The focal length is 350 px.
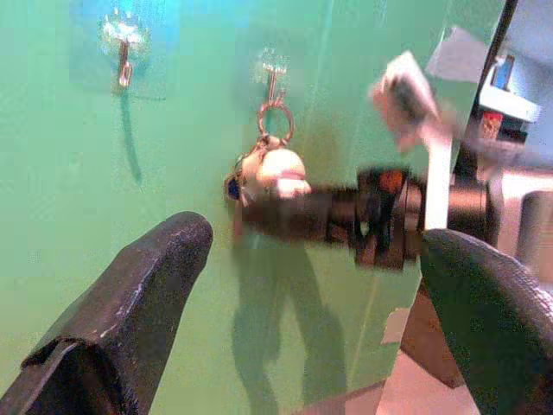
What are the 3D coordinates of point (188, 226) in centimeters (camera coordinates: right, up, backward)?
(-2.4, -0.5, -9.3)

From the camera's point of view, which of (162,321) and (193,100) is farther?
(193,100)

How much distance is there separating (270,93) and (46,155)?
0.150 metres

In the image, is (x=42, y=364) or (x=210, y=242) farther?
(x=210, y=242)

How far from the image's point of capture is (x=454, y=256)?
0.087 metres

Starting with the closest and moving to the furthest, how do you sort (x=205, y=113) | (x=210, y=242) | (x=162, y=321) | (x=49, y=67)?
1. (x=162, y=321)
2. (x=210, y=242)
3. (x=49, y=67)
4. (x=205, y=113)

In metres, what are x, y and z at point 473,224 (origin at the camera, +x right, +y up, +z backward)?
(0.089, -0.008, -0.160)

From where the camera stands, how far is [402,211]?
0.175 metres

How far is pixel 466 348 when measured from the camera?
78 mm

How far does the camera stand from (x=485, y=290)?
75 mm

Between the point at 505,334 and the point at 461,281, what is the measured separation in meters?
0.017

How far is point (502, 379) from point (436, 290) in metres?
0.028

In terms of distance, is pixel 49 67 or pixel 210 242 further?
pixel 49 67

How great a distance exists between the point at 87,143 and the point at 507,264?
22.4 centimetres

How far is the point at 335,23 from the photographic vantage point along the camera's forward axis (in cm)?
26.7

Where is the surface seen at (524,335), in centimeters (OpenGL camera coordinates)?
(4.5, -2.3, -6.4)

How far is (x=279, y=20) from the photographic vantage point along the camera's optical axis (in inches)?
9.77

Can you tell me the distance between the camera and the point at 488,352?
7.1cm

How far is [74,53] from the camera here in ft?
0.648

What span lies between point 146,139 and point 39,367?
0.194 meters

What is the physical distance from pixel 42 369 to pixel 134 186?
193 millimetres

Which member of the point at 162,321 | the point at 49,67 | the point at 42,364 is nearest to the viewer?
the point at 42,364

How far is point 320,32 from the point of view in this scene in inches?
10.36
